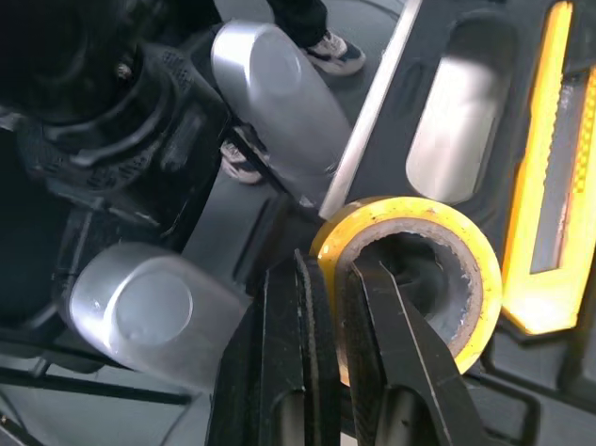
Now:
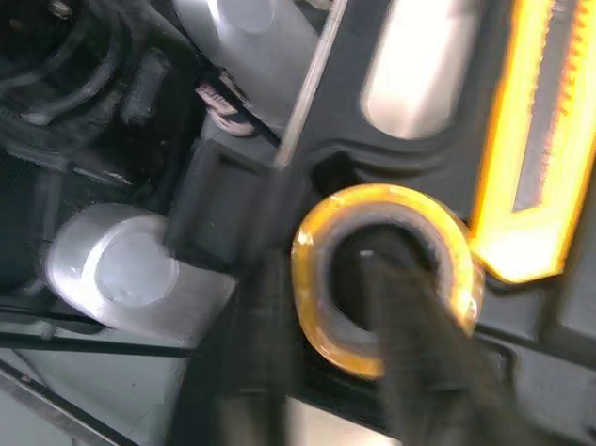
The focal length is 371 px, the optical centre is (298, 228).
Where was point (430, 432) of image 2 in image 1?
on the gripper
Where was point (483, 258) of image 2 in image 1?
[509, 310]
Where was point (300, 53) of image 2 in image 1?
[322, 115]
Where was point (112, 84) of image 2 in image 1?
[155, 134]
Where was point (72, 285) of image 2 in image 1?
[92, 319]
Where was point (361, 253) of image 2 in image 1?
moved
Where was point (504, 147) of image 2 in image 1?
[524, 215]
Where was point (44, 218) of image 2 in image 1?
[72, 253]
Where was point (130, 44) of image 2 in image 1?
[174, 100]
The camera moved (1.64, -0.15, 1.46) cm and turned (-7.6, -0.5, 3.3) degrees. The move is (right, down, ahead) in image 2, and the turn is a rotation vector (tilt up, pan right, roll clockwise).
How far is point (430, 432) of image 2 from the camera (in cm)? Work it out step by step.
Same point in image 1: it moves with the camera, so can't triangulate
Depth by eye: about 5.8 cm
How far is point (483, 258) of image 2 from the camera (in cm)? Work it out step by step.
Same point in image 1: (509, 310)
Lens distortion: small
Without the rotation = (509, 310) rotated by (7.6, 0.5, -3.3) degrees = (512, 248)
Parallax in x = 512 - 483 = 29 px
Pixels from centre = 512 - 298 = 214 px
Depth = (focal length * move right - pixels from centre * move ahead) / parallax = (371 * 1.64 - 214 * 1.46) / 29 = (608.44 - 312.44) / 29 = 296 / 29 = 10.2 cm
